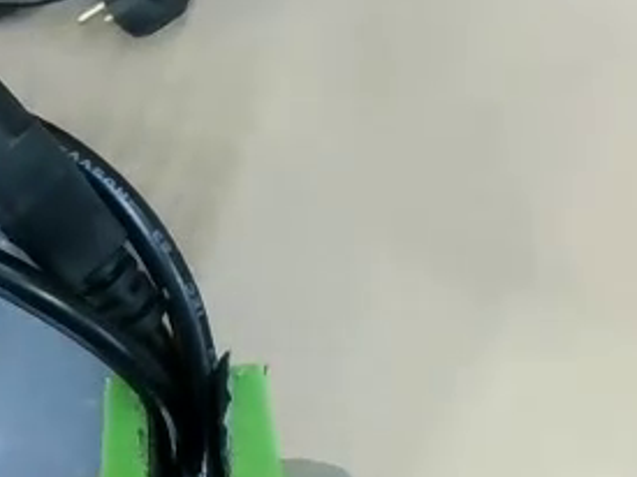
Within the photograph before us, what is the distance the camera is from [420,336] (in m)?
0.422

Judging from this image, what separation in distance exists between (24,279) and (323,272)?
287 mm

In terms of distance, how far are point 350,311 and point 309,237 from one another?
44mm

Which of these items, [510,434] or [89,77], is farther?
[510,434]

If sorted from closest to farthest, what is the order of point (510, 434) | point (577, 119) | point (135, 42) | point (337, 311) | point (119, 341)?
point (119, 341), point (135, 42), point (577, 119), point (337, 311), point (510, 434)

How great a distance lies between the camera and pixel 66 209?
12.5 centimetres

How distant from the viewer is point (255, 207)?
394mm

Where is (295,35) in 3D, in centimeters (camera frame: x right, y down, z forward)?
(-0.9, -9.0, 36.7)

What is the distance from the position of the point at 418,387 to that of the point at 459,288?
0.059m

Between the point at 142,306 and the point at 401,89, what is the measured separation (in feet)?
0.861

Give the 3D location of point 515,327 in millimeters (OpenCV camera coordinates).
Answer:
(102, 46, 424)

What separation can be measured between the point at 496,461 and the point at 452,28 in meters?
0.236

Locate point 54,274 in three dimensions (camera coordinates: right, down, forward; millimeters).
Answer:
(-42, 6, 128)

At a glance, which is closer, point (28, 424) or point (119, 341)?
point (119, 341)

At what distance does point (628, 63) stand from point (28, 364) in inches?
13.18

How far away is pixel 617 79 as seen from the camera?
38.1 cm

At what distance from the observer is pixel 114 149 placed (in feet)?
1.247

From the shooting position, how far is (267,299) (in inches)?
16.17

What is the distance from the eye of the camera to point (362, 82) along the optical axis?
1.233 feet

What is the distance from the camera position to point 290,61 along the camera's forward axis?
1.216ft

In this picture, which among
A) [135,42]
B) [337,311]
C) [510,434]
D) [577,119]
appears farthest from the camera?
[510,434]

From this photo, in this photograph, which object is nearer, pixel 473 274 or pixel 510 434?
pixel 473 274

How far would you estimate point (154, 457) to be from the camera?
0.132m
